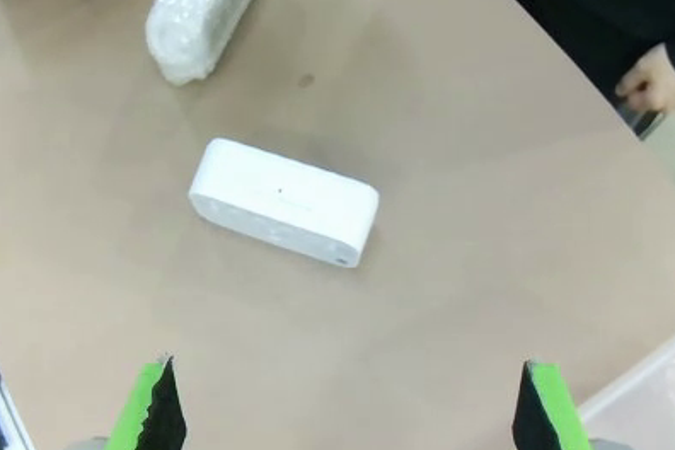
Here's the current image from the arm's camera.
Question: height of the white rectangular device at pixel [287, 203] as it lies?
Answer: 72 mm

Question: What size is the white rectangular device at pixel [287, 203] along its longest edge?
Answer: 130 mm

